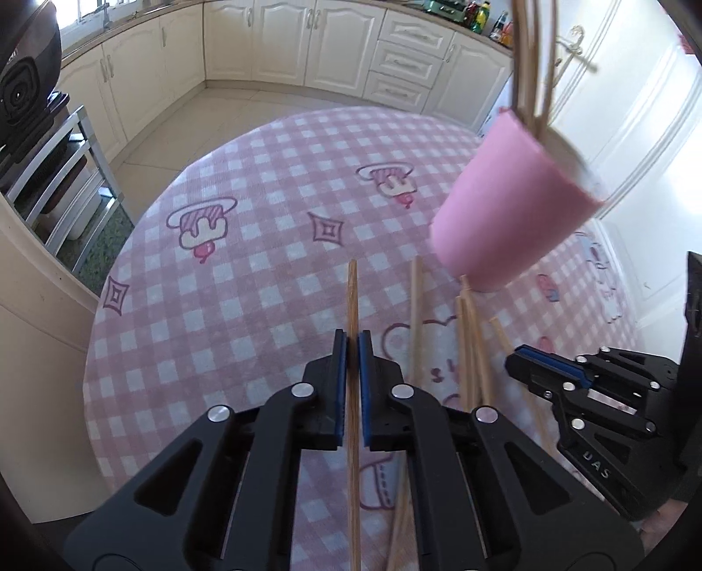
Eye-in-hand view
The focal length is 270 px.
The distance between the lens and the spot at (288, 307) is 150 mm.
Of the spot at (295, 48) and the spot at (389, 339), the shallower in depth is the spot at (389, 339).
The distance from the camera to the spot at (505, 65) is 1068 mm.
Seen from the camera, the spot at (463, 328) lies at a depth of 162 mm.
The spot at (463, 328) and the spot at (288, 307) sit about 109 mm from each other.
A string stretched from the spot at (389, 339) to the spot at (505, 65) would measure 1793 mm.
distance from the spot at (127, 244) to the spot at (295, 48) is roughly 1781 mm
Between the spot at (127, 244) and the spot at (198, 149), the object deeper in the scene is the spot at (198, 149).
